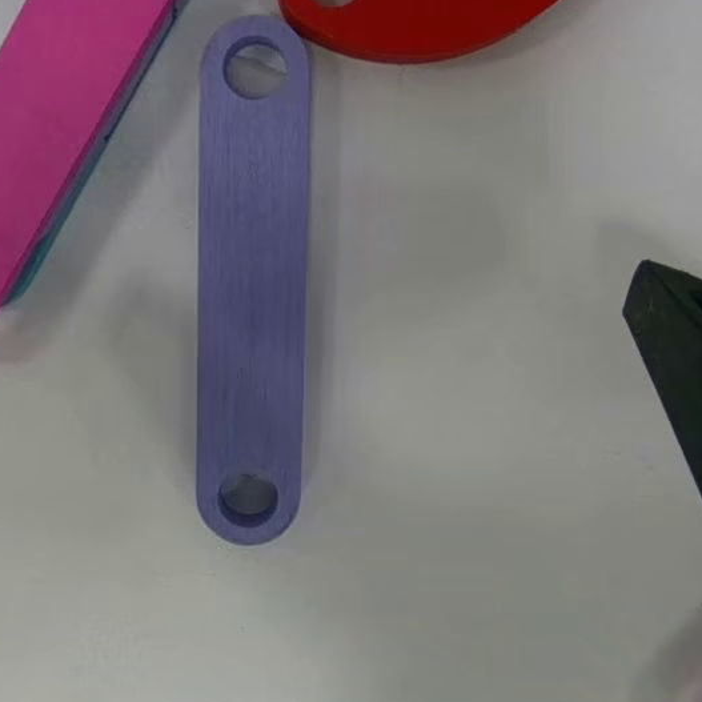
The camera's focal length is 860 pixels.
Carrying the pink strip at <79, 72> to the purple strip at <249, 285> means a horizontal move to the right in the frame.
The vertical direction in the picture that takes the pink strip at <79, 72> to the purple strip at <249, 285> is down.
